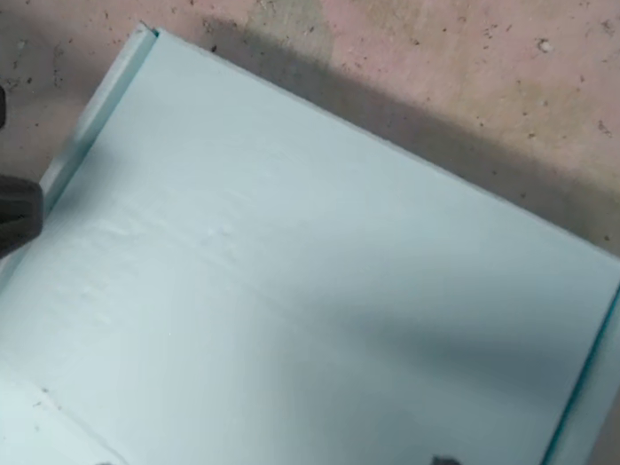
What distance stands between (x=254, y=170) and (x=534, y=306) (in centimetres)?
7.6

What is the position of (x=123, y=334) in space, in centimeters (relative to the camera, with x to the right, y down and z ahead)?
(-5.0, 2.5, 16.2)

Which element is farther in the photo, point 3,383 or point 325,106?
point 325,106

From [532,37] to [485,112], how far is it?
2.9 centimetres

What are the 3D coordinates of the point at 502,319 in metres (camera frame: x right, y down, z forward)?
(0.044, 0.018, 0.147)

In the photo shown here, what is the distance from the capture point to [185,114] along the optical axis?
0.172 meters

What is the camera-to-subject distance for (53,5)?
0.786 ft

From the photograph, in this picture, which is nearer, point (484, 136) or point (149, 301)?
point (149, 301)

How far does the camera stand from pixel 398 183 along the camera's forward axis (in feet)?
0.516

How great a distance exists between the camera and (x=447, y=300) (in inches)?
5.91

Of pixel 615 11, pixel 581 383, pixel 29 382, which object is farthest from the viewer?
pixel 615 11

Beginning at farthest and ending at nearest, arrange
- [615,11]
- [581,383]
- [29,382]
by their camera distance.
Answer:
[615,11] > [29,382] > [581,383]

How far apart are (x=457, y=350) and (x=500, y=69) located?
9.8cm

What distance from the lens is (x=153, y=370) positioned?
0.520 feet

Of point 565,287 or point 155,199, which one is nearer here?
point 565,287

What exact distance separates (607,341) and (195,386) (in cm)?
9.7

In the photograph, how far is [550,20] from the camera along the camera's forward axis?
20.1 centimetres

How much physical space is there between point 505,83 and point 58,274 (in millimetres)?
151

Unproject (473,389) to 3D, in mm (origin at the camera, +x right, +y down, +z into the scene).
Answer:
(37, 32, 146)

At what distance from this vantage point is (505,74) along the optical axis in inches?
7.90

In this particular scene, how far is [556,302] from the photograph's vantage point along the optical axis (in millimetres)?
146

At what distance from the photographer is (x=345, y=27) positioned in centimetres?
21.4
